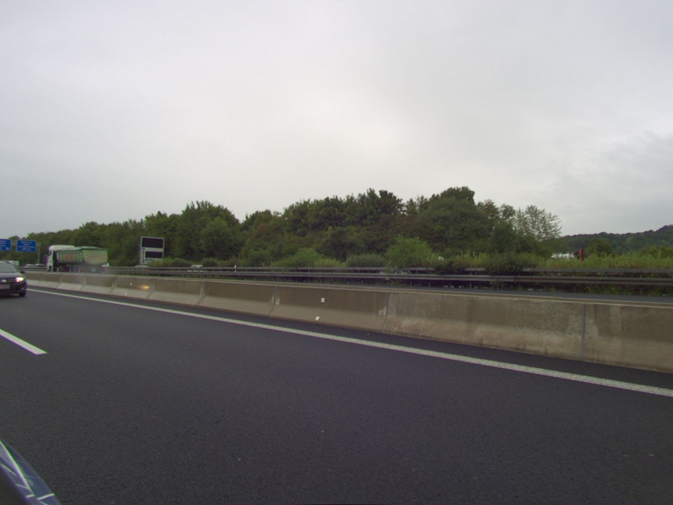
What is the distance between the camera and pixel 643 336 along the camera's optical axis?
18.0ft

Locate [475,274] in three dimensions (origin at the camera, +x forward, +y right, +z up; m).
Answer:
(24.29, 8.11, -1.21)

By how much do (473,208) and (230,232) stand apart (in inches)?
1689

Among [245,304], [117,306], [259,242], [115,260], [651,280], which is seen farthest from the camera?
[259,242]

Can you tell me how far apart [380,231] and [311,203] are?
2218 centimetres

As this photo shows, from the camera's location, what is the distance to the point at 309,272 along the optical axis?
32.8 meters

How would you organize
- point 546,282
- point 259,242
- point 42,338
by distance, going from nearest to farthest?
point 42,338 < point 546,282 < point 259,242

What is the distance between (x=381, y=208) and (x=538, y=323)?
56.5m

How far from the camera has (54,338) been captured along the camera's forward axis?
27.2 ft

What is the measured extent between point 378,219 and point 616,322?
2263 inches

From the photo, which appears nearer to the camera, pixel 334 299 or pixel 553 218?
pixel 334 299

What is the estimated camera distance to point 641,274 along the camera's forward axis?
1887 centimetres

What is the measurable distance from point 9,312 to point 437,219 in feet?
158

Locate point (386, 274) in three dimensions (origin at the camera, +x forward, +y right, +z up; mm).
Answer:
(27637, 3333, -1417)

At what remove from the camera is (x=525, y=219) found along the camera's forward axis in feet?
205

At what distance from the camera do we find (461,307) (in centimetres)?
730

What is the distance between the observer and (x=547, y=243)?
58789mm

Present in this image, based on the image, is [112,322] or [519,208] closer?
[112,322]

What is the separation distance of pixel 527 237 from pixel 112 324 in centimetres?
5333

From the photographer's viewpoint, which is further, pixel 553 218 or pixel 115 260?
pixel 553 218

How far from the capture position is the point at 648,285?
1849 cm

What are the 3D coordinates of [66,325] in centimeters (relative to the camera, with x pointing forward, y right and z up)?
(984, -624, -165)

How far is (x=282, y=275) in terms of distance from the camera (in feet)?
112
